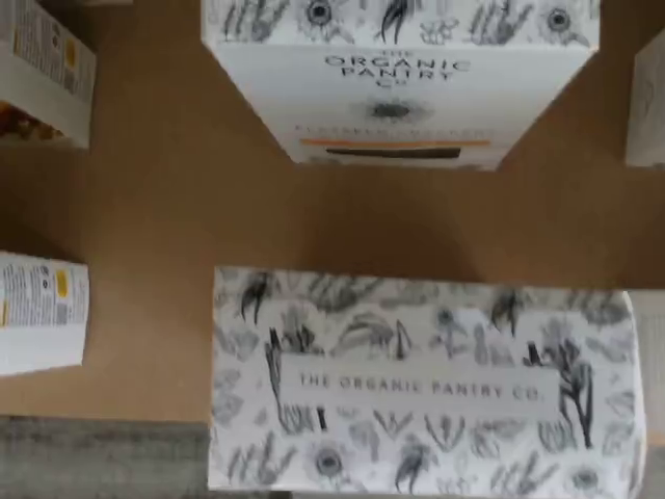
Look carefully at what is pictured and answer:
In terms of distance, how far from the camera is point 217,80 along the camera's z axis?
37.8 centimetres

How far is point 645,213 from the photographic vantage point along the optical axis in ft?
1.185

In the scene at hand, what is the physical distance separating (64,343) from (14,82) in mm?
137

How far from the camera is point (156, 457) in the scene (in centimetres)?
43.6

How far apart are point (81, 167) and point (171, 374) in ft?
0.443

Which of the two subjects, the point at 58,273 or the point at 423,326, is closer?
the point at 423,326

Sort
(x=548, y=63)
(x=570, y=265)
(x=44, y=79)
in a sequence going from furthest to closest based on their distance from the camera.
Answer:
(x=570, y=265) → (x=44, y=79) → (x=548, y=63)

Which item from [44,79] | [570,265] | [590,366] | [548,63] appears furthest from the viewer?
[570,265]

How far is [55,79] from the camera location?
13.13 inches

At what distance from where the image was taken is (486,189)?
14.36 inches

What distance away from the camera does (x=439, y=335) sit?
0.173m

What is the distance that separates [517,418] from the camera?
171mm

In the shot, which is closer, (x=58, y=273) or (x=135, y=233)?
(x=58, y=273)

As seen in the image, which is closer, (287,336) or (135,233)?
(287,336)

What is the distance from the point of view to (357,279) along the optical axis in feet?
0.598

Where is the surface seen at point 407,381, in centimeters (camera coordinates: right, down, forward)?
(1.8, 3.3, 17.4)

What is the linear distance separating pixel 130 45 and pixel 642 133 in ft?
0.985

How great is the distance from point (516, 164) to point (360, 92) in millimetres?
163

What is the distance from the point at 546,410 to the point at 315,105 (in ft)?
0.480

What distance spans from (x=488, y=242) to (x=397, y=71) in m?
0.171

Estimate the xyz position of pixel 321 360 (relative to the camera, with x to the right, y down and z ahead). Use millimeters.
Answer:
(-6, 28, 177)

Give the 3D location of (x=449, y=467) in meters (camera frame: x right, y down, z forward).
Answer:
(0.030, 0.057, 0.174)

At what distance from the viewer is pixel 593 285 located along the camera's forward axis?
0.357m
